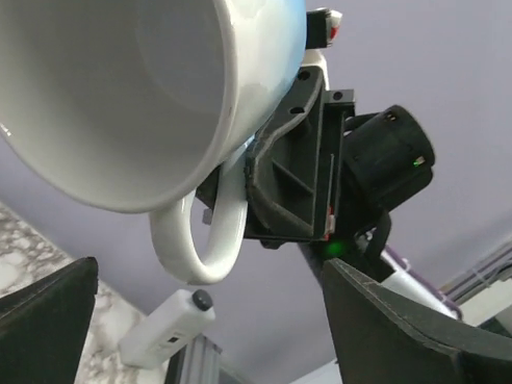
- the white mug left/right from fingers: 37 mm to the left.
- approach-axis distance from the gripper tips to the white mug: 84 mm.
